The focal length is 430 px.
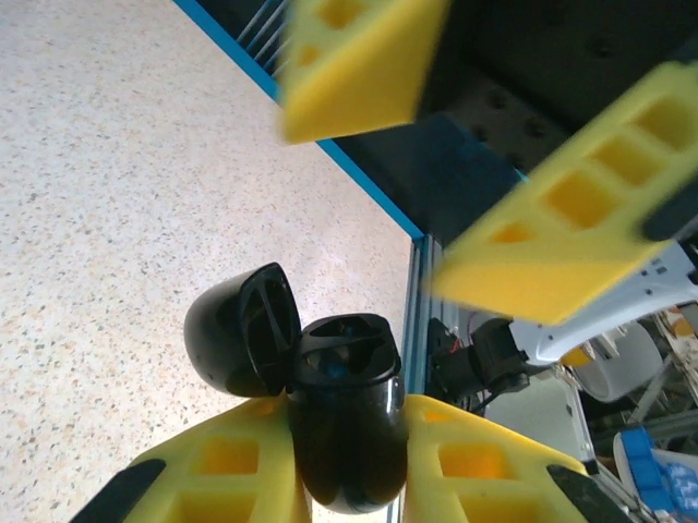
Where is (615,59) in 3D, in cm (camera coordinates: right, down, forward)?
(6.9, -5.2, 10.9)

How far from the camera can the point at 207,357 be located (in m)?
0.076

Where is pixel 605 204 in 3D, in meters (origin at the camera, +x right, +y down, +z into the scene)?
(0.048, -0.010, 0.078)

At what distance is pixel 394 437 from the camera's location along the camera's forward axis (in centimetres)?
6.7

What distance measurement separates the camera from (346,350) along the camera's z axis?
0.080 meters

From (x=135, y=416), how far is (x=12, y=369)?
0.270 feet

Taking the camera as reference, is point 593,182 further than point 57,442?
No

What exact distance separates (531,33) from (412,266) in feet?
2.053

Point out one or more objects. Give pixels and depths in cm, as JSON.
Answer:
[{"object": "blue rail", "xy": [360, 181], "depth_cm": 74.5}, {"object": "black charging case", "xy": [348, 420], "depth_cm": 6.4}]

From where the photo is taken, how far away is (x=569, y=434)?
0.872 metres

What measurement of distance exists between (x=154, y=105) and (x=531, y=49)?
44.4 centimetres

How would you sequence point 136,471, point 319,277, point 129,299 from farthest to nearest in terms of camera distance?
point 319,277 → point 129,299 → point 136,471

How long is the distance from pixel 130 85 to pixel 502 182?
0.581 metres

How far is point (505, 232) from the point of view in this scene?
0.079 metres

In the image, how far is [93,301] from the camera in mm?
319

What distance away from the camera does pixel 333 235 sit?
0.591 metres

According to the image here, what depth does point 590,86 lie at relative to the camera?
4.64 inches

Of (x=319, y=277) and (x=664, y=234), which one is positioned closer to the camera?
(x=664, y=234)
